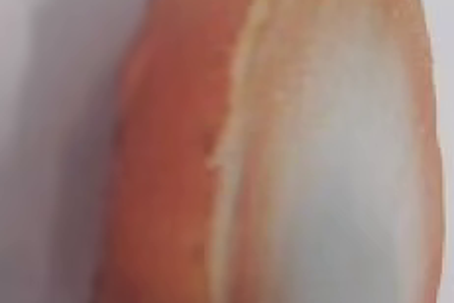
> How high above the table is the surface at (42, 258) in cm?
0 centimetres
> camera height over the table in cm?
13 centimetres
